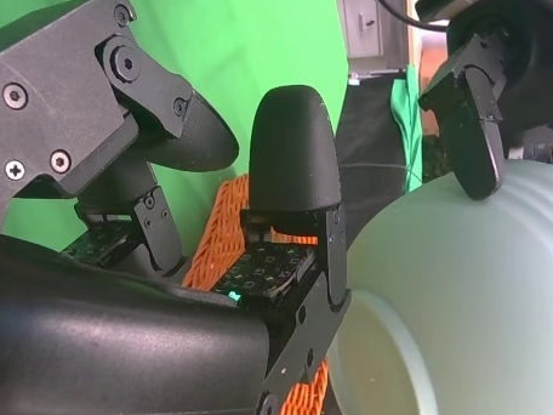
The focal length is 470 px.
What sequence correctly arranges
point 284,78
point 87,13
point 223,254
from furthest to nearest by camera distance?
point 284,78
point 223,254
point 87,13

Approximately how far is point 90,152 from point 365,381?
0.192m

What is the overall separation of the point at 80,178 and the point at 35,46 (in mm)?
28

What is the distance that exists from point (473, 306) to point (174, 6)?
28.7cm

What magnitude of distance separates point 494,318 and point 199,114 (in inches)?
5.54

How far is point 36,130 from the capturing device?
0.091 metres

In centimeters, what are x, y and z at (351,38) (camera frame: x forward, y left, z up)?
(220.2, -34.7, 78.8)

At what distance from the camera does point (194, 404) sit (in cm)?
8.6

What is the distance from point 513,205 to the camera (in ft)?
0.666

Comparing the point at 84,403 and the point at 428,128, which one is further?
the point at 428,128

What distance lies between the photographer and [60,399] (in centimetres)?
6.6

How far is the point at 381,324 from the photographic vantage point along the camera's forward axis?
21.9 cm

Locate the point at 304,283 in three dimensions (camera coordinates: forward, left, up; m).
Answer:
(0.146, -0.009, -0.024)

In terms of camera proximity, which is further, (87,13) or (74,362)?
(87,13)

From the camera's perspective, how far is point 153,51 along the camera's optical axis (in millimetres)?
325

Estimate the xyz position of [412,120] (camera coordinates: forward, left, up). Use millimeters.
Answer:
(1292, -373, 237)

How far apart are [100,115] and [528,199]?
0.179 meters

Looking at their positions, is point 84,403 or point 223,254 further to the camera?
point 223,254

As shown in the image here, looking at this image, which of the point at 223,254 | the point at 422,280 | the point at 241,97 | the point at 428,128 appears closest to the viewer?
the point at 422,280

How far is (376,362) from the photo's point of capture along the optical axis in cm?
22.8

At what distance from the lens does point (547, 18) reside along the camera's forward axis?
9.54 inches

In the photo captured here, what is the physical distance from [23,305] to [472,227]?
18.6cm

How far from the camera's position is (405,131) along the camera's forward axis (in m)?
1.224
